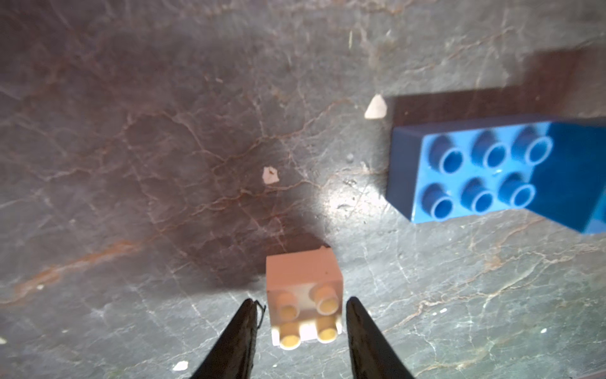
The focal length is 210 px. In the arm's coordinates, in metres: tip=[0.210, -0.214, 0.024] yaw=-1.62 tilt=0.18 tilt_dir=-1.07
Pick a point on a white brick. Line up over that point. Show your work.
White brick: pixel (303, 289)
Going straight down, the gripper lands at: (301, 309)
Offset right in the image ≈ 0.000 m
Offset up in the image ≈ 0.015 m
Image right, in the arm's axes = (cos(yaw), sin(yaw)) = (cos(-1.62), sin(-1.62)) = (-0.049, -0.999)
Image up, in the arm's axes = (-sin(yaw), cos(yaw)) = (0.999, -0.049)
Move = offset right × image right + offset up × image up = 0.000 × (-0.049, -0.999) + 0.015 × (0.999, -0.049) = (0.015, -0.001) m
Goal = tip + move = (0.210, -0.214) + (0.015, -0.001) = (0.225, -0.215) m
Distance to move = √(0.015² + (-0.001)²) = 0.015 m
Lined up before the move (within 0.02 m)? 0.015 < 0.02, so yes
